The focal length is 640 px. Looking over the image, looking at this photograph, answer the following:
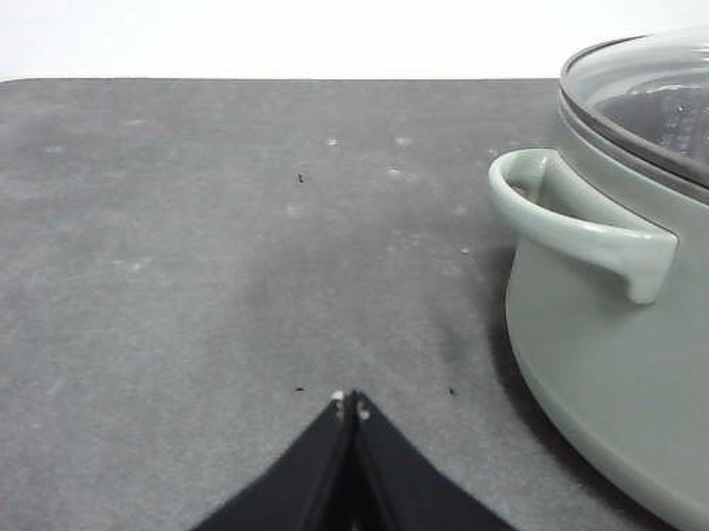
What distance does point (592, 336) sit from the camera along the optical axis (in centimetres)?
22.8

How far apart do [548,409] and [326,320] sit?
0.132 metres

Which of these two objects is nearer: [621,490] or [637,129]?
[621,490]

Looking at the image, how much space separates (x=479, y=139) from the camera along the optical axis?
585 millimetres

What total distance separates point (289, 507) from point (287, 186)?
424 millimetres

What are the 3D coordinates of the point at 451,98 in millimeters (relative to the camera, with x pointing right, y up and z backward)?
(102, 176, -686)

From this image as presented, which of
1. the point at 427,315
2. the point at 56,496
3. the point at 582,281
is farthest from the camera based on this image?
the point at 427,315

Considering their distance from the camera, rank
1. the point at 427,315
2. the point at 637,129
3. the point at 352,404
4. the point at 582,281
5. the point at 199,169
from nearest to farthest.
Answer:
the point at 352,404
the point at 582,281
the point at 637,129
the point at 427,315
the point at 199,169

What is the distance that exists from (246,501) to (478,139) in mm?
535

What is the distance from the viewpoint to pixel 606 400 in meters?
0.228

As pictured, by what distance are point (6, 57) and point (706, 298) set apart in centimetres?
74.9

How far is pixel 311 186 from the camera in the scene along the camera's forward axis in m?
0.496

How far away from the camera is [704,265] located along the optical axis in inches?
7.34

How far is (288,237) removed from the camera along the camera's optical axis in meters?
0.428

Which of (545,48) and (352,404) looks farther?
(545,48)

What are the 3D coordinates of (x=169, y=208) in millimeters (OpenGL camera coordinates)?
(-132, 40, -459)

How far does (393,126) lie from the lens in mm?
612

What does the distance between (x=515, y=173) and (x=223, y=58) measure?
0.571 metres

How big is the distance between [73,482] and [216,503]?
0.059 metres

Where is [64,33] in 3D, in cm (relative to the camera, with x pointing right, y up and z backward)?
(-31.2, 25.0, -70.3)

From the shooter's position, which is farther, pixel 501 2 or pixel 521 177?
pixel 501 2

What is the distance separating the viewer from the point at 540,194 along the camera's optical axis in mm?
247

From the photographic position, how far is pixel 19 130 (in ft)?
1.925
